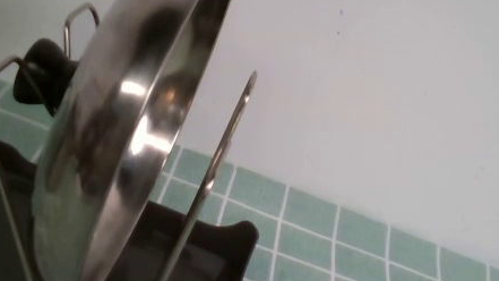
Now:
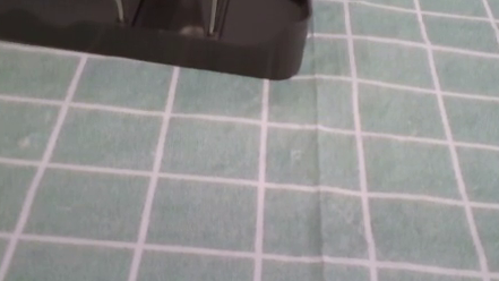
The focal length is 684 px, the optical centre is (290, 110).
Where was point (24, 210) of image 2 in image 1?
out of view
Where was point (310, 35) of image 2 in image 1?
out of view
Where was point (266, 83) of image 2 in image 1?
out of view
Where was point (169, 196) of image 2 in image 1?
out of view
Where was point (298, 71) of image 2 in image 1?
out of view
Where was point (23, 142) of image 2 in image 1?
out of view
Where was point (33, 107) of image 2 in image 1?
out of view
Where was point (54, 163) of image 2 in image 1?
out of view
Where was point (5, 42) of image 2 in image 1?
out of view
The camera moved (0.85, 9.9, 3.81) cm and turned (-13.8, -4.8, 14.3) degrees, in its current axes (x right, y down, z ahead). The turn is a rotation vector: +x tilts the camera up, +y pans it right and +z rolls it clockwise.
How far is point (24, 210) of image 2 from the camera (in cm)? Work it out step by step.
Same point in image 1: out of view, so can't triangulate
Estimated depth ≈ 28.5 cm
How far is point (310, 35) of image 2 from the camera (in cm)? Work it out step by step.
Same point in image 1: out of view, so can't triangulate
Estimated depth ≈ 40.7 cm
